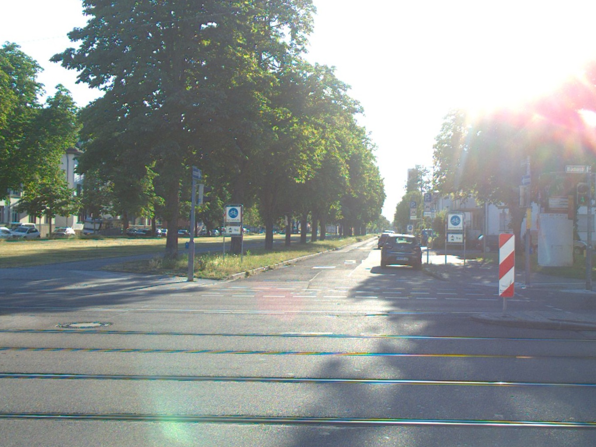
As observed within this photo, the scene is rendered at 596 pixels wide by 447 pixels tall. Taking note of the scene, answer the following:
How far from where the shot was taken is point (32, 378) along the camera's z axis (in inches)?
279

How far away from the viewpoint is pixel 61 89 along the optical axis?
2381 inches

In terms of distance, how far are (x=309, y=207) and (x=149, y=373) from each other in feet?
190

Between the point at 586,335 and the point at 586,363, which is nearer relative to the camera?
the point at 586,363

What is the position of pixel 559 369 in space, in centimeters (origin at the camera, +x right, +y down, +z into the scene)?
(272, 145, 725)

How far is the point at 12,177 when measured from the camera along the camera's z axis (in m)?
58.2

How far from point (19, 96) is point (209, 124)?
132 feet

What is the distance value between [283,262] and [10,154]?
33.2 meters

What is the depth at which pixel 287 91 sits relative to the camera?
36671 mm

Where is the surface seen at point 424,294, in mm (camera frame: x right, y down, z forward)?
(3121, 1670, 17387)

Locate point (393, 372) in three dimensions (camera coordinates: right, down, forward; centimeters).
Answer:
(96, 144, 716)

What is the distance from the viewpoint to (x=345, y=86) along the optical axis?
37891 mm

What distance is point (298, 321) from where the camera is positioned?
11.5 meters

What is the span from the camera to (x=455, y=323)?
37.0ft

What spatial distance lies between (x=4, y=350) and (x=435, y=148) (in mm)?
35634

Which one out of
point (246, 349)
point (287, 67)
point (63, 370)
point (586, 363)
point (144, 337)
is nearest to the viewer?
point (63, 370)

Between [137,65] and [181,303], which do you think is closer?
[181,303]

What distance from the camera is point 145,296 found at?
16.3 metres

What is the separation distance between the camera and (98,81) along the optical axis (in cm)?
2811

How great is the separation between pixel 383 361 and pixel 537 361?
176 centimetres

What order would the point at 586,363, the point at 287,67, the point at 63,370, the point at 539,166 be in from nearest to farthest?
1. the point at 63,370
2. the point at 586,363
3. the point at 539,166
4. the point at 287,67

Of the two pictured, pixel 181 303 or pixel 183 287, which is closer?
pixel 181 303

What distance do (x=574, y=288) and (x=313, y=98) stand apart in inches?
801
